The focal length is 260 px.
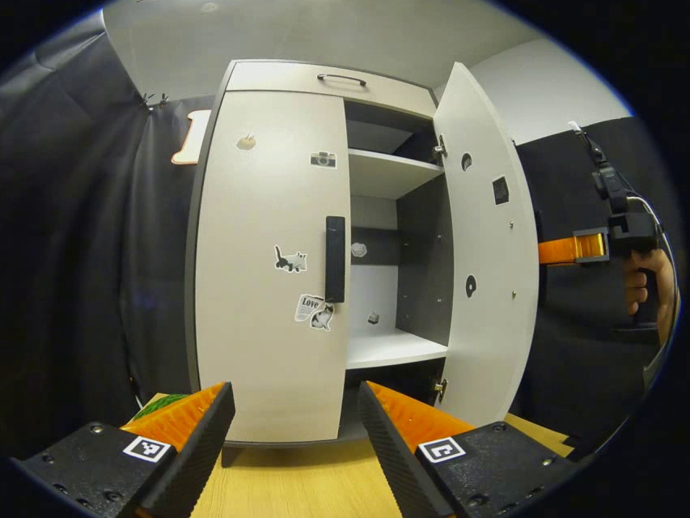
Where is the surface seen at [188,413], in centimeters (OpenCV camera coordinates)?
(-7.0, 8.4, 8.5)

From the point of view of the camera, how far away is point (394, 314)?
0.769 meters

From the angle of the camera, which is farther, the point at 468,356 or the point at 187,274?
the point at 468,356

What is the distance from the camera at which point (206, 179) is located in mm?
356

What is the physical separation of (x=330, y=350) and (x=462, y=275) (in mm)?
294

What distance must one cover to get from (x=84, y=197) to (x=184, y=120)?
514 mm

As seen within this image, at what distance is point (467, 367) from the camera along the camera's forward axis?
0.416 metres

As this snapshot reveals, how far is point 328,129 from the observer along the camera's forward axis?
43.1 centimetres

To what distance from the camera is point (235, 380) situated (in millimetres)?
352

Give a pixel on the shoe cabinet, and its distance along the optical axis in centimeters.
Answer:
(339, 244), 38.0 centimeters

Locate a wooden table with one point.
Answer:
(282,495)

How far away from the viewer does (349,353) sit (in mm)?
483

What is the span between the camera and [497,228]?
0.379 m

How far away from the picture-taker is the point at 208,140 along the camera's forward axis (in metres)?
0.359

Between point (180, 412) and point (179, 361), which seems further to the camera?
point (179, 361)

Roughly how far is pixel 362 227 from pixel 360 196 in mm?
105

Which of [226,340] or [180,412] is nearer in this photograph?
[180,412]

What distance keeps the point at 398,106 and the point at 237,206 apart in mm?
438

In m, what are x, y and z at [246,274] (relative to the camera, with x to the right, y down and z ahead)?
(-0.148, 0.026, 0.369)
